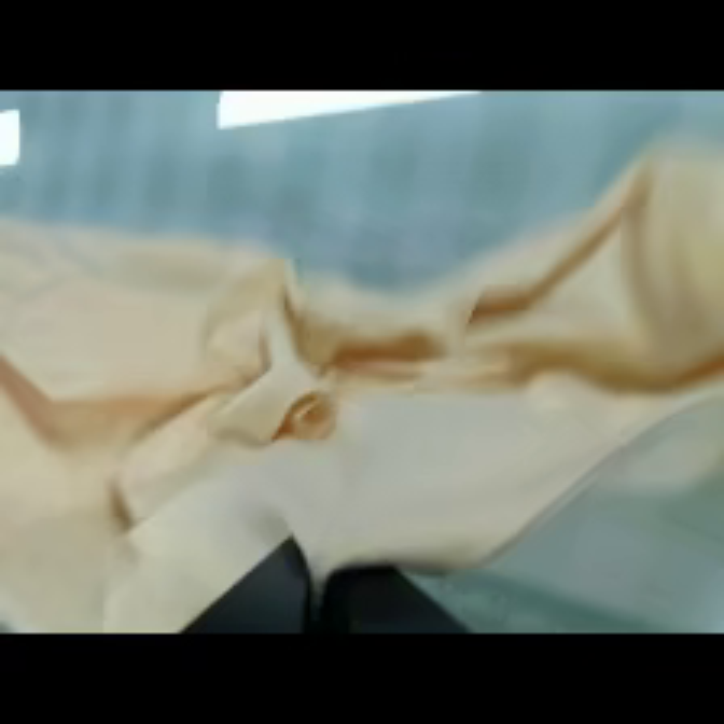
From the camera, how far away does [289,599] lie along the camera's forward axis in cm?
14.7

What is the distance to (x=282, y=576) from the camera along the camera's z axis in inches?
6.21

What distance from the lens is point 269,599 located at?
5.71 inches
